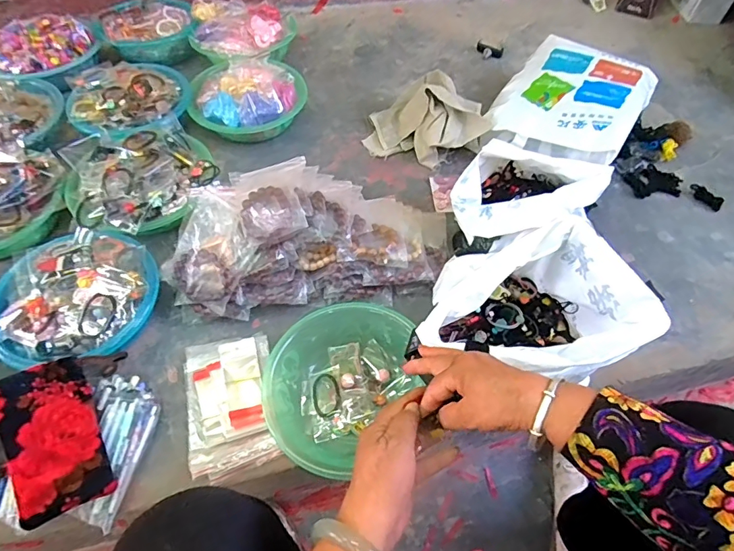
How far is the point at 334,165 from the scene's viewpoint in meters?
0.928

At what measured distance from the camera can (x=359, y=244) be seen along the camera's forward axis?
0.713 metres

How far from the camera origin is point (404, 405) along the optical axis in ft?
1.363

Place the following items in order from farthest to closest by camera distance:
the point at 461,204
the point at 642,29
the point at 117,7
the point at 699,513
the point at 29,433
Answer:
1. the point at 642,29
2. the point at 117,7
3. the point at 461,204
4. the point at 29,433
5. the point at 699,513

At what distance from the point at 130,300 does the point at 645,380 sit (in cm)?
79.4

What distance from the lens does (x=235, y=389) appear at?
65.2 centimetres

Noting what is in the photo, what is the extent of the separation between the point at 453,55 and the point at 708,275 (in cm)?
78.5

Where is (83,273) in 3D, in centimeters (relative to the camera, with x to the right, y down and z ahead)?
(-40.9, -0.3, 68.2)

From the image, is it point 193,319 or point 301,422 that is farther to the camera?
point 193,319

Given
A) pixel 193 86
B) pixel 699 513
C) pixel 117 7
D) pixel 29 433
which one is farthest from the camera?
pixel 117 7

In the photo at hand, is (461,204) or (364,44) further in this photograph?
(364,44)

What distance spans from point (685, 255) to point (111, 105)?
1131mm

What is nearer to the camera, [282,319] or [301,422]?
[301,422]

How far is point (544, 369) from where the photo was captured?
50.2 centimetres

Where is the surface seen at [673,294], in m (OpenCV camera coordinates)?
(0.549, 0.034, 0.765)

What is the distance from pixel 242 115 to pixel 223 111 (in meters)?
0.043

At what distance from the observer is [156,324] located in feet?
2.413

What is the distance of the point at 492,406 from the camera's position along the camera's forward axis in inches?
13.97

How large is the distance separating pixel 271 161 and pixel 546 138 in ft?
1.822

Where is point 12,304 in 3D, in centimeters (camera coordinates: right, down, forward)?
(-49.9, 4.2, 67.0)

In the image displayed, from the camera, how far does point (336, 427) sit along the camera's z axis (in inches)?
24.97

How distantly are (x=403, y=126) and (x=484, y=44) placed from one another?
0.439m

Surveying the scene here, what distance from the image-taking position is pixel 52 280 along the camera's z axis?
68.3 cm
